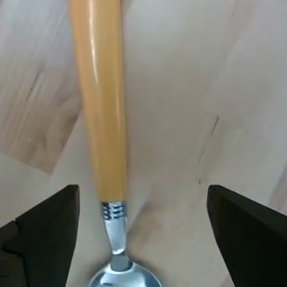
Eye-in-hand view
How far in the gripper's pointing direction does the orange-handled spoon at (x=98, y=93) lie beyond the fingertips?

roughly 14 mm

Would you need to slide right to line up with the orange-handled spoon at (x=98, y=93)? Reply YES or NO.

NO

